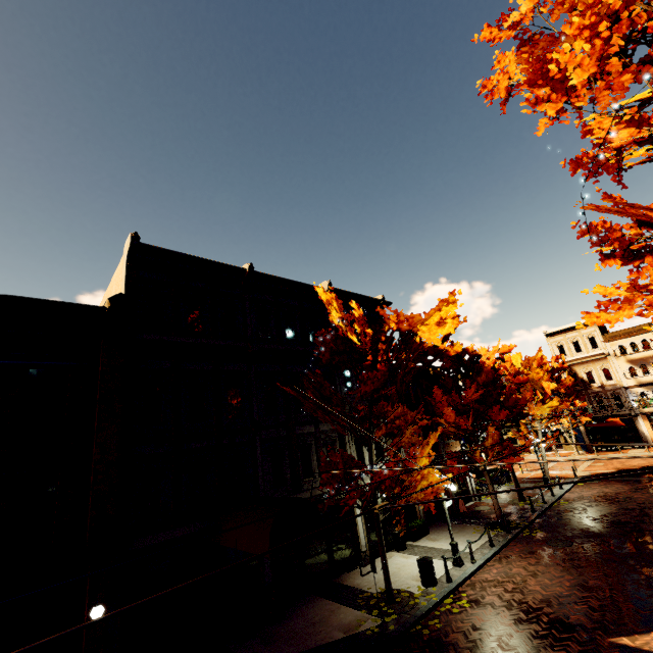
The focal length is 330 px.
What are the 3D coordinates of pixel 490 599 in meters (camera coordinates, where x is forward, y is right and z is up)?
(11.08, 5.56, -9.26)

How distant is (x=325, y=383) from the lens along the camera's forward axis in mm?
13203

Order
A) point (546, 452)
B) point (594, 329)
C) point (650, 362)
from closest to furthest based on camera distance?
point (650, 362), point (594, 329), point (546, 452)

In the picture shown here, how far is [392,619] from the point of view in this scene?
10.5m

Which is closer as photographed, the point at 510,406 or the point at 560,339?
the point at 510,406

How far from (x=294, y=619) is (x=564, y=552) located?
37.2ft

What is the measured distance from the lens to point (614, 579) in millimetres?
11125

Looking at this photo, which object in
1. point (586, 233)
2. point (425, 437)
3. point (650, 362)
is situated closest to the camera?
point (586, 233)

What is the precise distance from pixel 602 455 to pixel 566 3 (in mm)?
39666

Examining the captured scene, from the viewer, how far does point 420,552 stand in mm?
15656

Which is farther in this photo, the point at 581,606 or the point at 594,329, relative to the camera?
the point at 594,329

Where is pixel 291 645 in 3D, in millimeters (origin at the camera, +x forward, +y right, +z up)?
(10039, -1082, -9804)

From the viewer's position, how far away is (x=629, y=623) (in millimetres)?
8875

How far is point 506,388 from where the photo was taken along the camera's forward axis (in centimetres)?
2275

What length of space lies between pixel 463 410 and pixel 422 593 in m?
10.4

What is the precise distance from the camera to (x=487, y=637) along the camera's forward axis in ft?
30.3

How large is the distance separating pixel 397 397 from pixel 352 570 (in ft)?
28.9

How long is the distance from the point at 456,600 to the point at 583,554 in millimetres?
6160

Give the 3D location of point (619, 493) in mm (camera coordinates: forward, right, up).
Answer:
(20406, 18334, -10426)

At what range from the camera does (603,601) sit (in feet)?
32.9

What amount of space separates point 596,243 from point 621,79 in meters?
4.74

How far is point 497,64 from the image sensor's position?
10727 millimetres

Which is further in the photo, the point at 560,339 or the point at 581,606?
the point at 560,339
